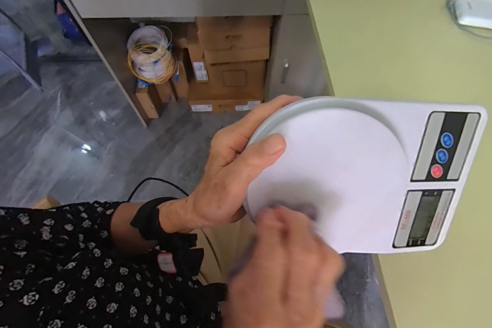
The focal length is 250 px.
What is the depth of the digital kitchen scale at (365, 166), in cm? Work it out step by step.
Edge pixels: (248, 143), (475, 157)
Actual size ~ 21.3 cm
Size in pixels = sqrt((475 - 248)**2 + (157 - 143)**2) = 227 px
Distance = focal length * actual size / size in pixels = 250 * 21.3 / 227 = 23.5 cm
